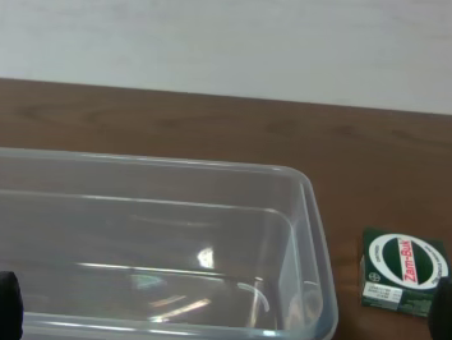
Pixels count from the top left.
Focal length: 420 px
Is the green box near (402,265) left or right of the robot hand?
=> right
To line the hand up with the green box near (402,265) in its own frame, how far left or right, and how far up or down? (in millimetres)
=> 128 millimeters to the right and 125 millimeters down
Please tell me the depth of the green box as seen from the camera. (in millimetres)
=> 300 millimeters
